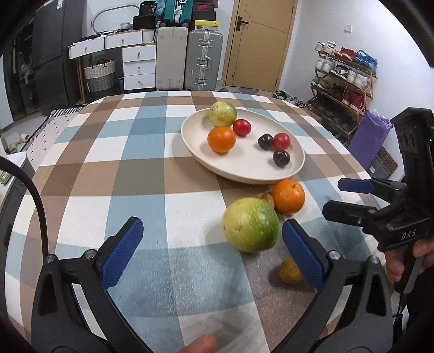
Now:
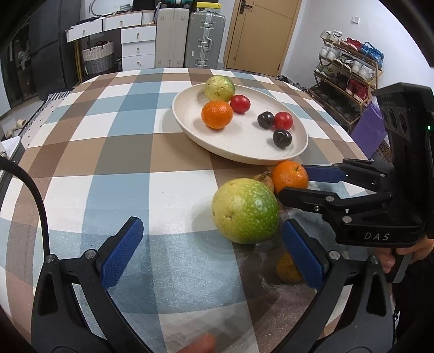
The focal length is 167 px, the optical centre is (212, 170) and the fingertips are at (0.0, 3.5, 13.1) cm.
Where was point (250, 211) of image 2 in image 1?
[255, 225]
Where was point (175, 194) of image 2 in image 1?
[189, 213]
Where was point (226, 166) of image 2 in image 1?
[232, 186]
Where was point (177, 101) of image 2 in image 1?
[185, 127]
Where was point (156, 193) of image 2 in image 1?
[172, 212]
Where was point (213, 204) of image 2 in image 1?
[224, 220]
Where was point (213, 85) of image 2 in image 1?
[217, 110]
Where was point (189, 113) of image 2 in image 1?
[195, 137]
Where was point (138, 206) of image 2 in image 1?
[156, 224]
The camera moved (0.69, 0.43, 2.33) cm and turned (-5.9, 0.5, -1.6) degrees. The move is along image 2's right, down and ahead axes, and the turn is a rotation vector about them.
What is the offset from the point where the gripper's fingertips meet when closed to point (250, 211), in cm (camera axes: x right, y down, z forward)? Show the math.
In image 1: (255, 225)
Lens distortion: small
Corrected for the turn = (255, 225) rotated by (5.9, -0.5, 1.6) degrees = (251, 208)
Parallax in y = 208 - 211 = -3 px, too small to triangulate
Depth by eye ≈ 9.8 cm
Right of the camera ≈ 2.3 cm
Down from the camera ≈ 2.6 cm
Offset = (right, down, depth) - fingertips = (2.3, 2.6, 9.8) - (0.0, 3.5, 13.1) = (2.3, -0.9, -3.3) cm
Between the fingers? maybe
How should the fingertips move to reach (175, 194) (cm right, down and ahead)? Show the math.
In image 1: (189, 213)
Lens distortion: small
Corrected for the turn = (189, 213) rotated by (5.9, -0.5, 1.6) degrees = (187, 194)
Parallax in x = 187 - 175 = 12 px
Pixels from centre = 187 - 212 = -25 px
Depth = (focal length × move right - pixels from centre × move ahead) / parallax = (167 × 0.69 - (-25) × 2.33) / 12 = (115.23 - (-58.25)) / 12 = 173.48 / 12 = 14.5 cm
Right of the camera = (x - centre x) × depth / focal length = (175 - 212) × 14.5 / 167 = -3.2 cm
Down from the camera = (y - centre y) × depth / focal length = (194 - 170) × 14.5 / 167 = 2.1 cm
Offset = (right, down, depth) - fingertips = (-3.2, 2.1, 14.5) - (0.0, 3.5, 13.1) = (-3.2, -1.4, 1.4) cm
Between the fingers? no
